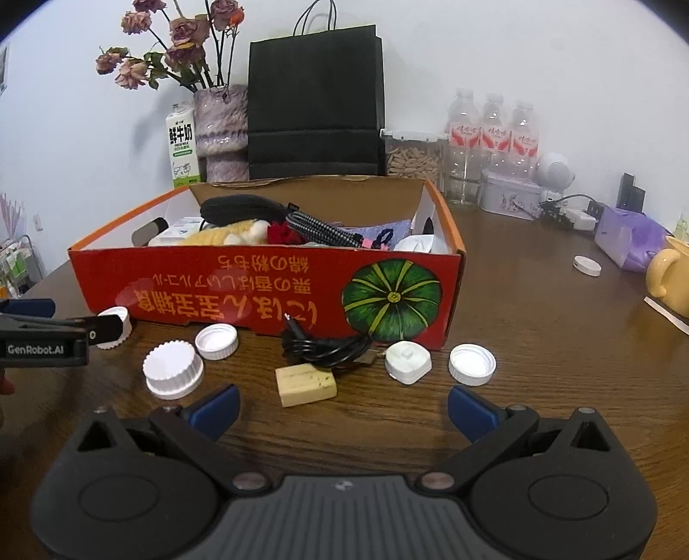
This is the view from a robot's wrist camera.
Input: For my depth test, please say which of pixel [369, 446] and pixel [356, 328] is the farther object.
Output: pixel [356, 328]
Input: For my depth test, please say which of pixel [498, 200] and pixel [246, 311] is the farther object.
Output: pixel [498, 200]
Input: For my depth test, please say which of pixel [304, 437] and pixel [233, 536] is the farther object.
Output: pixel [304, 437]
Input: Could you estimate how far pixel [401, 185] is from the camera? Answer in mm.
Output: 367
